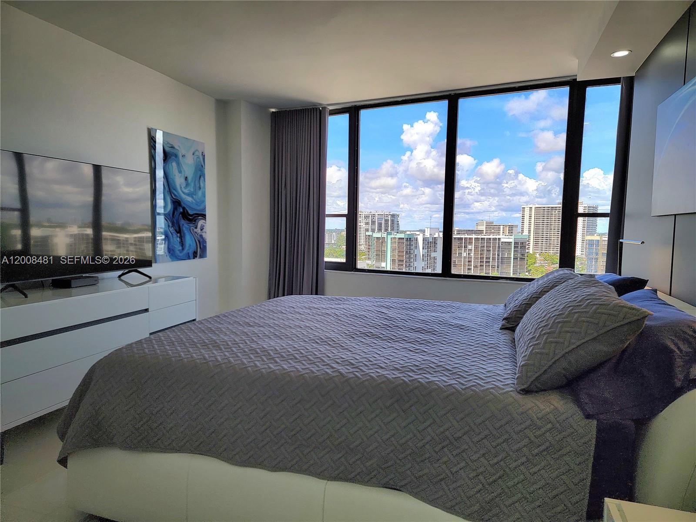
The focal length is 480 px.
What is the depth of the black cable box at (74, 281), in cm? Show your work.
Edge pixels: (50, 284), (99, 280)
True span ≈ 32.3 cm
Span in pixels = √((99 − 50)² + (284 − 280)²) = 49 px
Distance = focal length × true span ÷ span in pixels = 480 × 32.3 ÷ 49 = 316.4 cm
